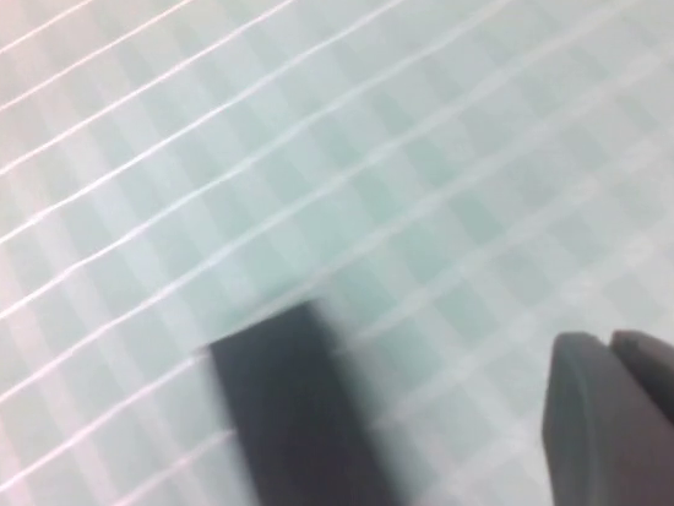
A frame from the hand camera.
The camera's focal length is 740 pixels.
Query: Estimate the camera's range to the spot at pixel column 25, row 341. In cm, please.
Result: 46.6 cm
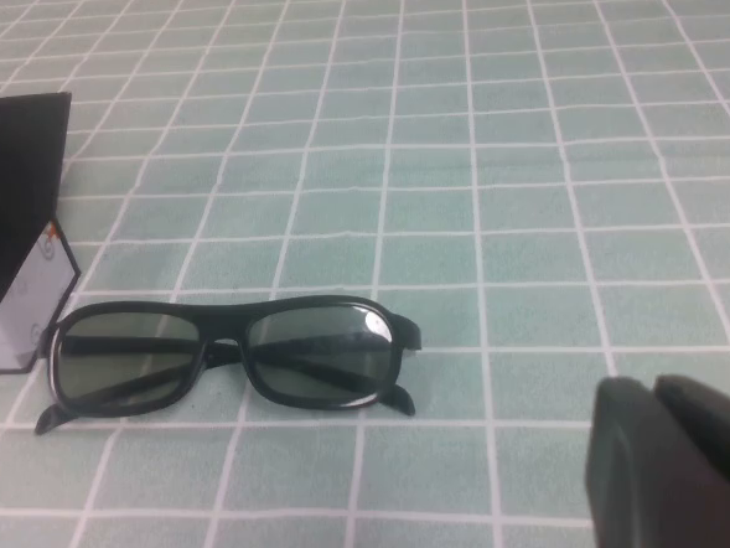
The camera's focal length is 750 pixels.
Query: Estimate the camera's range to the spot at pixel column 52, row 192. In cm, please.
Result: 36.1 cm
